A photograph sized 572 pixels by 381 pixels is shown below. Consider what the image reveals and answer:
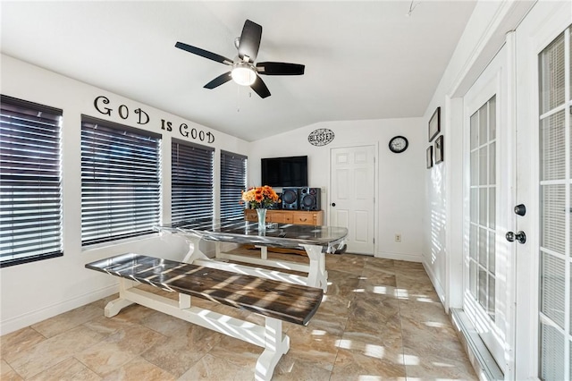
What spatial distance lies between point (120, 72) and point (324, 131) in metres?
3.32

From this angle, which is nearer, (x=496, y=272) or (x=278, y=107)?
(x=496, y=272)

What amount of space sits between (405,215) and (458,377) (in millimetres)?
2833

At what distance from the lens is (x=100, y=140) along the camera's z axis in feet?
8.33

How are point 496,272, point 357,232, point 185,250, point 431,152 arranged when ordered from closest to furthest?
point 496,272 < point 431,152 < point 185,250 < point 357,232

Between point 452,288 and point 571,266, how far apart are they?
142 cm

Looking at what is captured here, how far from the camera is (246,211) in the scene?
181 inches

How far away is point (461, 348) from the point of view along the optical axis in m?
1.70

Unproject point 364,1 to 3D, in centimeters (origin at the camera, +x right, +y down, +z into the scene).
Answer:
(55, -134, 159)

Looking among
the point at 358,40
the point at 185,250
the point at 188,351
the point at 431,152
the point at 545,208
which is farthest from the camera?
the point at 185,250

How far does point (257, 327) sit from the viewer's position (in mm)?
1639

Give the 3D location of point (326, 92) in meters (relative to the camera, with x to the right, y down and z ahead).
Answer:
(0.56, -1.34, 3.09)

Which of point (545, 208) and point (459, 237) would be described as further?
point (459, 237)

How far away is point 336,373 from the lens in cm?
148

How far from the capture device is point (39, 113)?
6.81 feet

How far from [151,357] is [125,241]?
161cm

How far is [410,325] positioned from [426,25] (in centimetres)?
250

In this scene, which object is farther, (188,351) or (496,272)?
(188,351)

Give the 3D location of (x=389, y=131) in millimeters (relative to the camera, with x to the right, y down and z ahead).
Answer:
(1860, -1071, 4059)

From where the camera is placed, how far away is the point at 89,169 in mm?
2438

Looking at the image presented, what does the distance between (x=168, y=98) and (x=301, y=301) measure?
287 centimetres

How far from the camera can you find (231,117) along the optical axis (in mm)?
3723

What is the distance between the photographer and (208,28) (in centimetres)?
192
